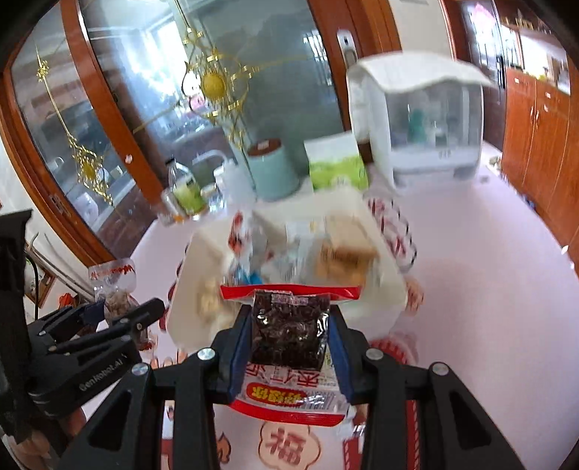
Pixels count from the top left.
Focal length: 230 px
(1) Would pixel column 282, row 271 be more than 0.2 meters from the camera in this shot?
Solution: yes
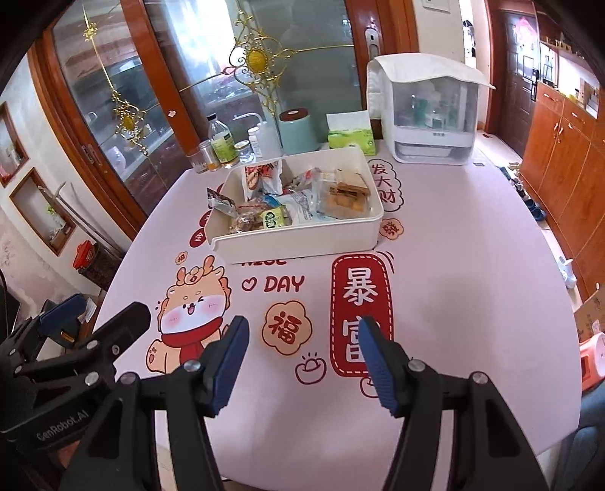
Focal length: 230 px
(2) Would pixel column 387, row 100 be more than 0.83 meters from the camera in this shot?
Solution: no
